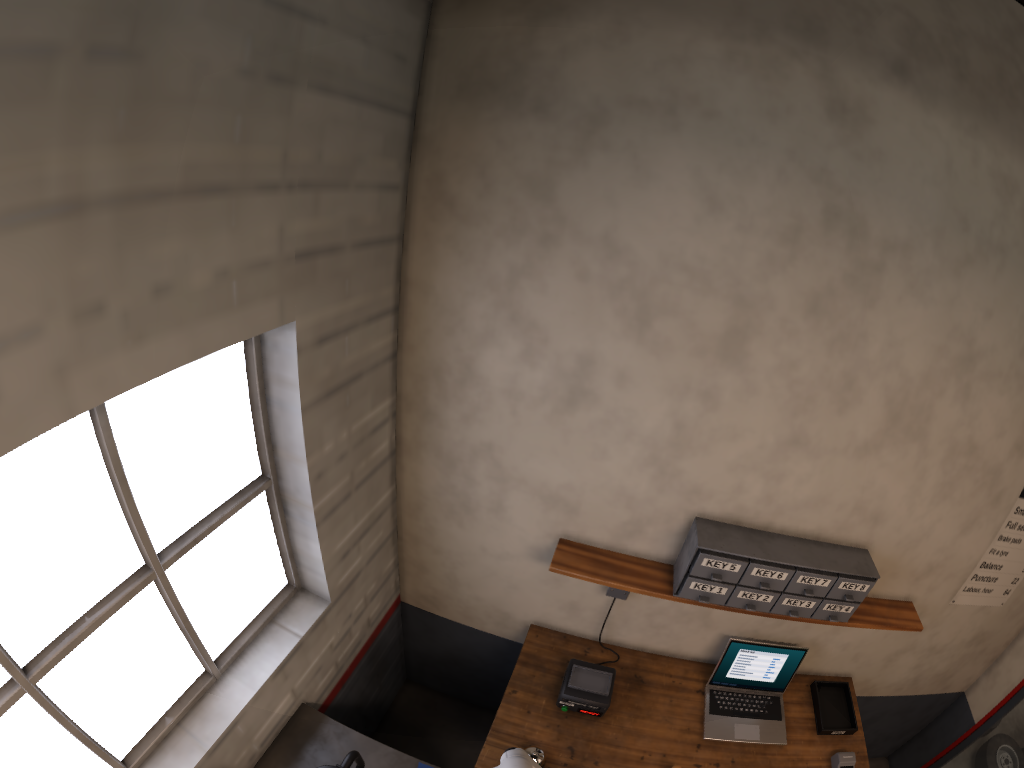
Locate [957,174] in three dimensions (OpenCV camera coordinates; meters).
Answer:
(1.104, -0.519, 0.650)

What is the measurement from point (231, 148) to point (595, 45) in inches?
31.95

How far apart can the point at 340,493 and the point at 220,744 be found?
2.521 feet

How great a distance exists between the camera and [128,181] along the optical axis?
15.83 inches

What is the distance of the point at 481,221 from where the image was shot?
1.080m

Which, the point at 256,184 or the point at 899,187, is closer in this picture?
the point at 256,184

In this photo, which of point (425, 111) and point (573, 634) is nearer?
point (425, 111)

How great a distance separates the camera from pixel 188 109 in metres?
0.447

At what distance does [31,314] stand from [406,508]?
4.286 ft

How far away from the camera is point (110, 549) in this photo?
57.8cm

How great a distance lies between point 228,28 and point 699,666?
214.9 centimetres

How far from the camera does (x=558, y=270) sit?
1070 millimetres

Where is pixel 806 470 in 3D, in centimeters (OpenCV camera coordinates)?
(80.1, 23.5, 104.5)

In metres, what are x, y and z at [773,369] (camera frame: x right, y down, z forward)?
(0.641, -0.036, 0.991)

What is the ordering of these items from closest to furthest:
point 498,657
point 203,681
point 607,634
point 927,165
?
point 927,165 → point 203,681 → point 607,634 → point 498,657

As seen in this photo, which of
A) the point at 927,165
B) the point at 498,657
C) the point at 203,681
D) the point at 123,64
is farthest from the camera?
the point at 498,657

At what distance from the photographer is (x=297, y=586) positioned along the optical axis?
46.01 inches

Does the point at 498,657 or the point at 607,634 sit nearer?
the point at 607,634

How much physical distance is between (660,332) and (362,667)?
158.4 cm

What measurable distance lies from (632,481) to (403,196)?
3.232 feet

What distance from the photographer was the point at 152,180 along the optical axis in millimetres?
439

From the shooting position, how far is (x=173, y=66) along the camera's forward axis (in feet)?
1.279

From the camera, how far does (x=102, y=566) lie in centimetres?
55.6
